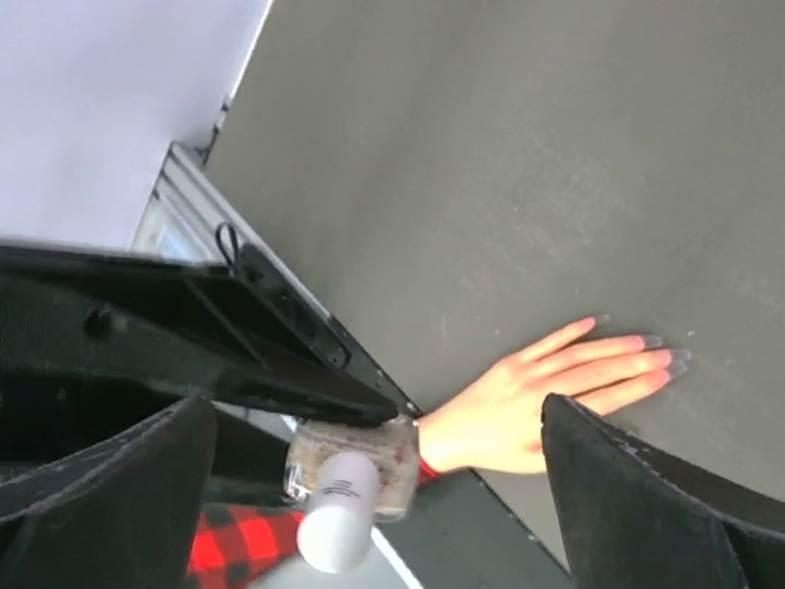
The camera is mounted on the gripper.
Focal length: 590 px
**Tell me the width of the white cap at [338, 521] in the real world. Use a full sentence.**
To fit around the white cap at [338, 521], the fingers should spread 0.6 in.

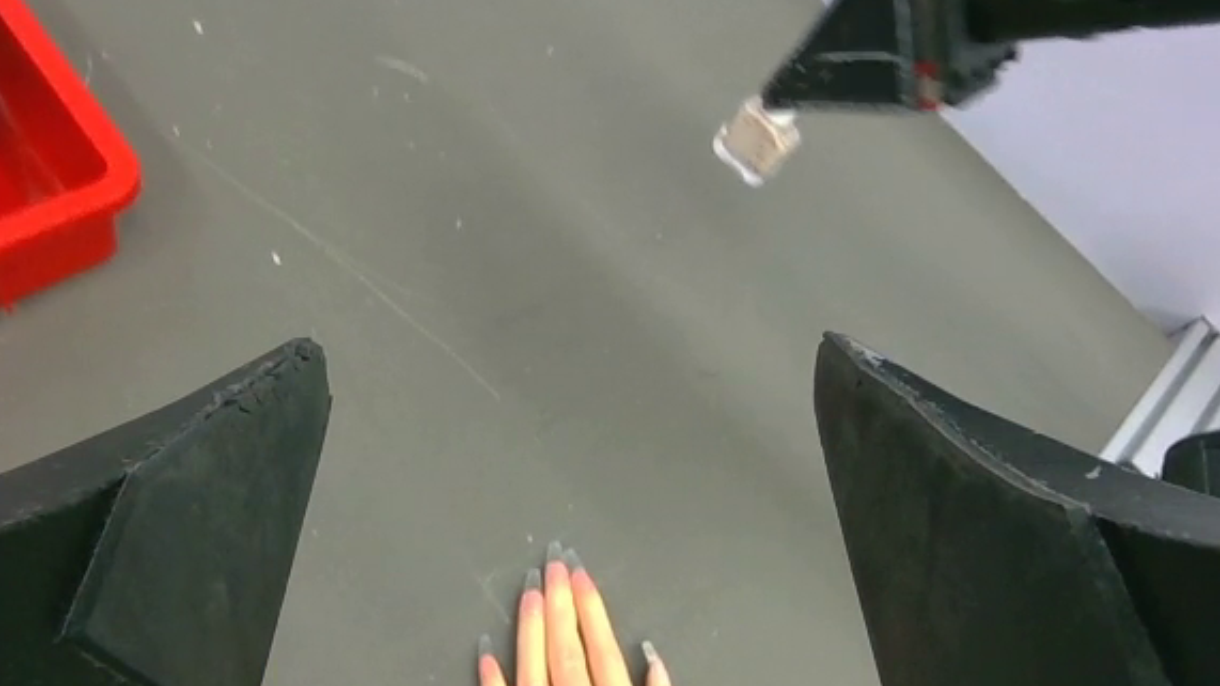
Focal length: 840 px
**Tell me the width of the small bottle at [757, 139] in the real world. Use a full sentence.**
To fit around the small bottle at [757, 139], the fingers should spread 1.6 in.

